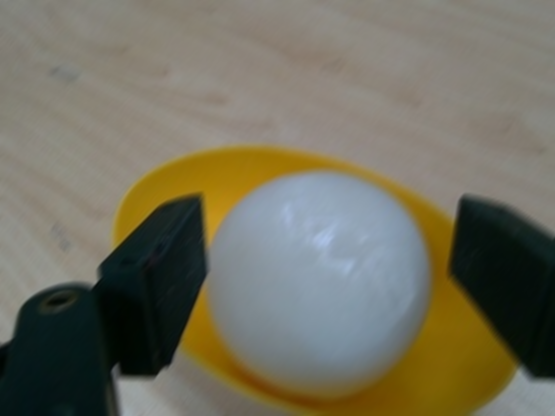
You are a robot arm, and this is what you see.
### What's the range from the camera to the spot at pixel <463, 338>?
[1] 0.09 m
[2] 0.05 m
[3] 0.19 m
1

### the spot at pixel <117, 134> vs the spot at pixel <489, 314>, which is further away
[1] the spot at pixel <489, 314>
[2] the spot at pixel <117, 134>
2

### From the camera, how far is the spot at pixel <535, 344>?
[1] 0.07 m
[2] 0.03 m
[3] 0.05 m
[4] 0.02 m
1

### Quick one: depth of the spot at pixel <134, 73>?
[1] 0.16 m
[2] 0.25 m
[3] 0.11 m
2

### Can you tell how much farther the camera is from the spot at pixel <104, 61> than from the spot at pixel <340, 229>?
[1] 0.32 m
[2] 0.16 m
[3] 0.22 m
2

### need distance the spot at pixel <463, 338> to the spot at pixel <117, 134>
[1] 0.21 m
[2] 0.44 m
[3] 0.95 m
1

